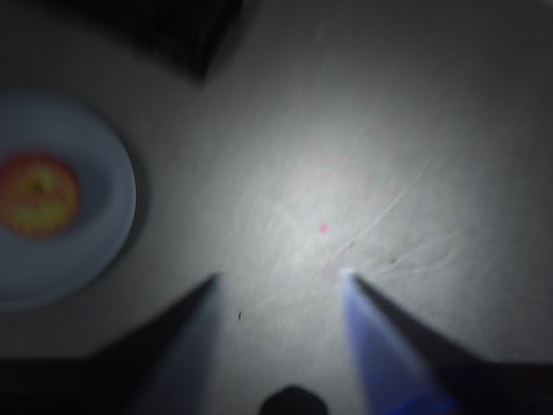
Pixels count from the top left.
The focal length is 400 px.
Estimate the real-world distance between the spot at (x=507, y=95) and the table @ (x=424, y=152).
0.180 m

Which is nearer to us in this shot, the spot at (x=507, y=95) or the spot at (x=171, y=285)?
the spot at (x=171, y=285)

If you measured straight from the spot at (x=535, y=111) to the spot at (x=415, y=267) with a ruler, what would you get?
0.321 m

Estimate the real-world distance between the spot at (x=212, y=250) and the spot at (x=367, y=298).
0.331 m

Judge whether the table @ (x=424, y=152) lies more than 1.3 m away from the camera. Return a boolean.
false

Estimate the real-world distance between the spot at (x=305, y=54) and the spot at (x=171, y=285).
0.332 m

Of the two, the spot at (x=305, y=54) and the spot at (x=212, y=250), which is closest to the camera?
the spot at (x=212, y=250)

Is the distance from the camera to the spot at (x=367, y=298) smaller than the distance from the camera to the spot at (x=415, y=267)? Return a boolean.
true

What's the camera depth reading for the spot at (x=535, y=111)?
0.580 m

